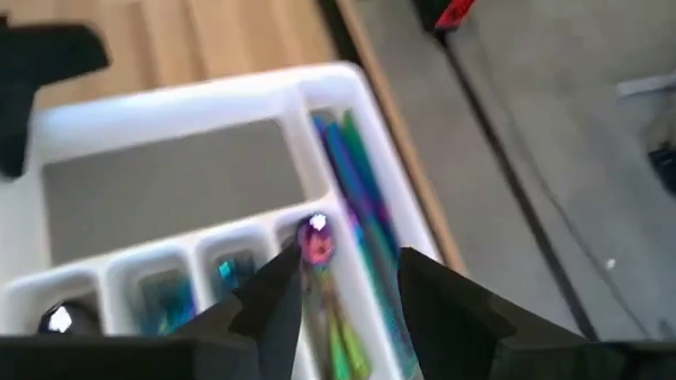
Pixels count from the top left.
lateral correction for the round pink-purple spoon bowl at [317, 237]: Left: 1.1cm.
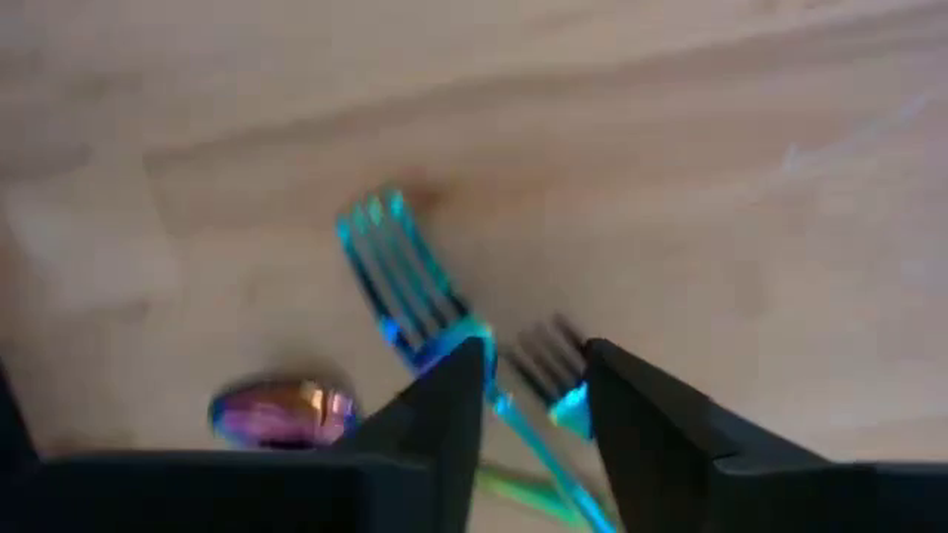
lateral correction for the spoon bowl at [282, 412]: Left: 7.5cm.
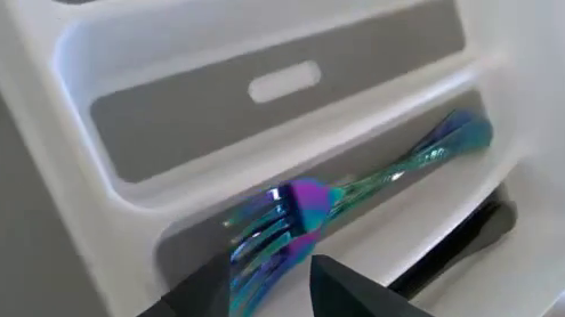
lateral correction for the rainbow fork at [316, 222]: Right: 3.0cm.
